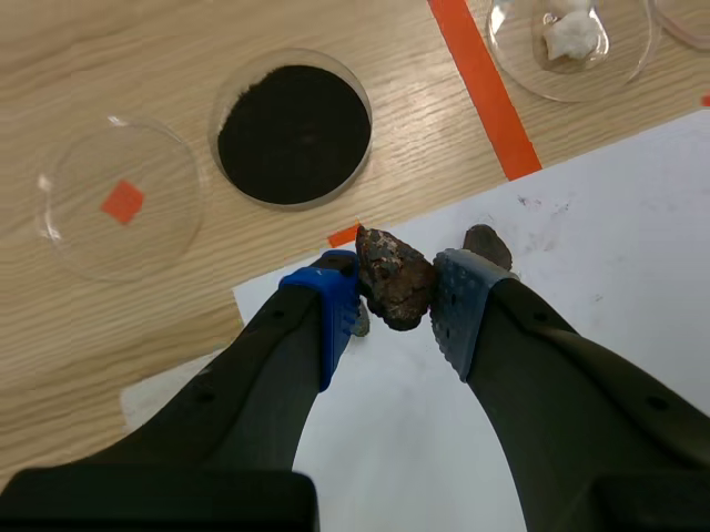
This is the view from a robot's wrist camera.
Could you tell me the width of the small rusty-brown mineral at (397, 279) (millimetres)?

27mm

